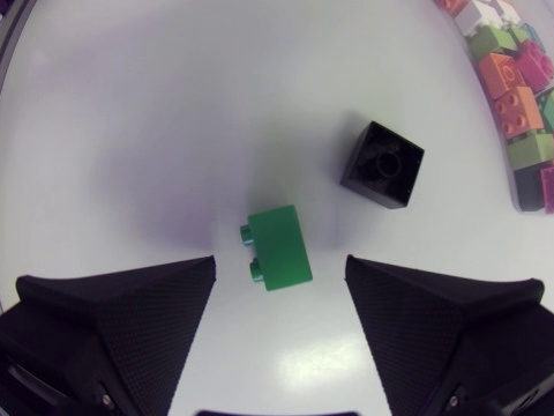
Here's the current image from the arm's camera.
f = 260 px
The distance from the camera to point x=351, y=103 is 13.8 cm.
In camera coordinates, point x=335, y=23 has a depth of 14.2 cm.
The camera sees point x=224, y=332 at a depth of 12.9 cm.
